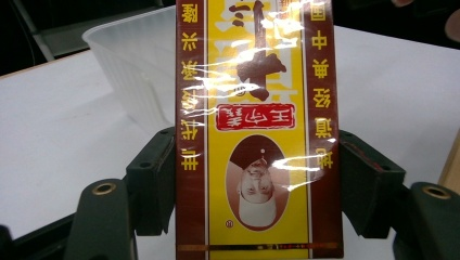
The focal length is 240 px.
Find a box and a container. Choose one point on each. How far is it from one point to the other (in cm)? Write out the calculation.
Box: at (257, 178), depth ≈ 7.7 cm
Container: at (131, 42), depth ≈ 24.9 cm
Gap in the image plane ≈ 15.7 cm
Depth gap = 24.9 − 7.7 = 17.2 cm
Total distance = √(gap in the image plane² + depth gap²) = √(15.7² + 17.2²) = 23.3 cm
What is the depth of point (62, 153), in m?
0.231
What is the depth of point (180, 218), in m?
0.080
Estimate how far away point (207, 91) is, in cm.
7.8
